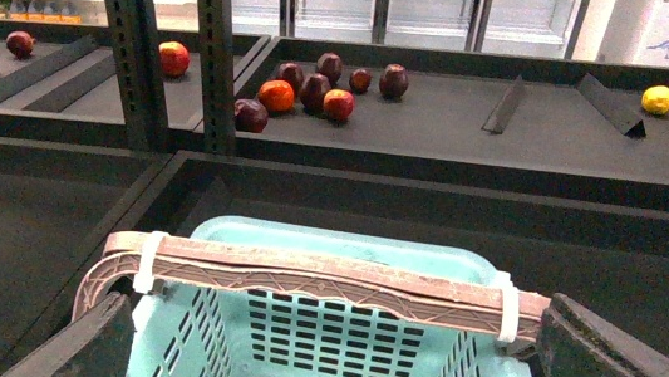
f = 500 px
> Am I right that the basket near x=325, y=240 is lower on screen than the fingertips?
no
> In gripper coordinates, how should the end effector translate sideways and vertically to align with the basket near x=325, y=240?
right 3.0 cm / down 20.7 cm
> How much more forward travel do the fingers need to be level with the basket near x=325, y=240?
32.6 cm
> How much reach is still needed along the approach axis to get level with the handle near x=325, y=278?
13.8 cm
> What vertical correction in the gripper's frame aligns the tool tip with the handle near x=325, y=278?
down 10.3 cm
